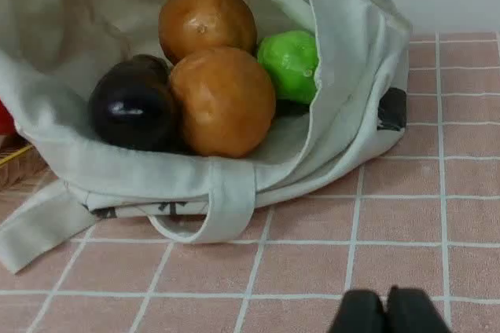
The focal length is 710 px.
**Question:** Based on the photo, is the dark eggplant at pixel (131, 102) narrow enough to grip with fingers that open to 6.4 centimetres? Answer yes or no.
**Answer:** yes

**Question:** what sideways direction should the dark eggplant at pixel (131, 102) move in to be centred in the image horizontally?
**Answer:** right

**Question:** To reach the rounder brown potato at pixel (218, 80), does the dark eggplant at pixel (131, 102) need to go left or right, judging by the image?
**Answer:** right

